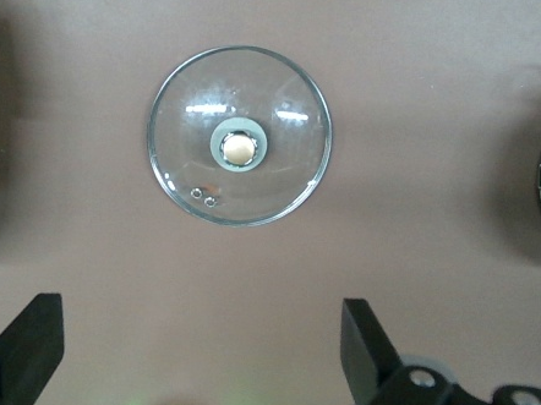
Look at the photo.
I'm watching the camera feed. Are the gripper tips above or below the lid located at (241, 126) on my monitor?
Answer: below
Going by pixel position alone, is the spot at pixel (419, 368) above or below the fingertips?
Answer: below
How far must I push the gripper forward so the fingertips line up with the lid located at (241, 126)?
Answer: 16.6 in
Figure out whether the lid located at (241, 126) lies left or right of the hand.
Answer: right
